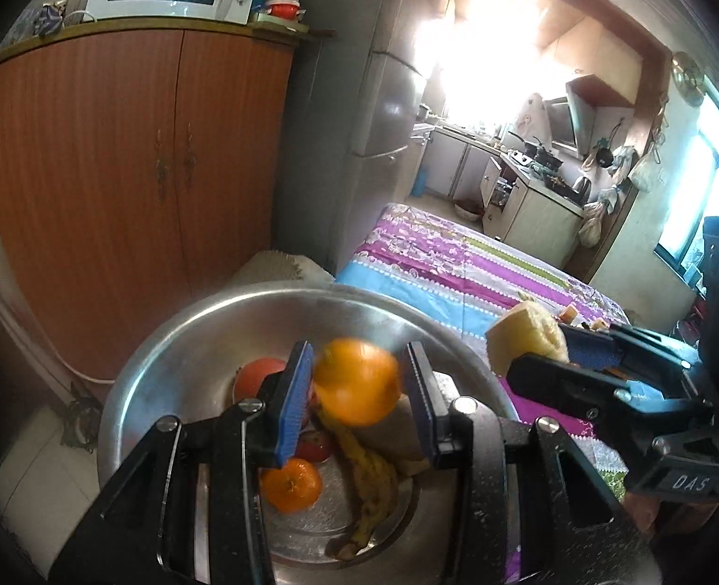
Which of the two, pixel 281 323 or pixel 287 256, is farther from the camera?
pixel 287 256

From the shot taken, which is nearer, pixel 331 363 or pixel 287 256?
pixel 331 363

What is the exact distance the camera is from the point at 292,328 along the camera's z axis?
0.828 ft

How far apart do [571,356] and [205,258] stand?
821mm

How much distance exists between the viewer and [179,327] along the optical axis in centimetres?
18.6

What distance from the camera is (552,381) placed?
8.4 centimetres

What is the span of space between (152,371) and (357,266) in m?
0.32

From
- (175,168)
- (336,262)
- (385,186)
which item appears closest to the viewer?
(175,168)

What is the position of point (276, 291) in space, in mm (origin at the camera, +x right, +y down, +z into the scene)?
(-72, -1, 242)

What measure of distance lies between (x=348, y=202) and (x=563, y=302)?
2.347ft

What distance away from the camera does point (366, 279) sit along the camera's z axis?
1.343 ft

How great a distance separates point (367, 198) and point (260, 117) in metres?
0.51

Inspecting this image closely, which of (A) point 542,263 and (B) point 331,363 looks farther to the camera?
(A) point 542,263

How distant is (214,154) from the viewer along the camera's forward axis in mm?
574

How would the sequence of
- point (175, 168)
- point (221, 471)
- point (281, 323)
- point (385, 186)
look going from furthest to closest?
point (385, 186) → point (175, 168) → point (281, 323) → point (221, 471)

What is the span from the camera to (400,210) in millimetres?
648

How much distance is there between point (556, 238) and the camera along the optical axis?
1.50 m

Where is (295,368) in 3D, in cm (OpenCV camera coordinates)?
(-2.3, 2.8, 10.1)

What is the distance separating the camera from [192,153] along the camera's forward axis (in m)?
0.51

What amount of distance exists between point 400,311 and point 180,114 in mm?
577

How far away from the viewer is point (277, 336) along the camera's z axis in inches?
9.77

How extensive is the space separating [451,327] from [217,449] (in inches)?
13.79

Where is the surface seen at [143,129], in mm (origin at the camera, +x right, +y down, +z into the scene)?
(-405, -302, 352)
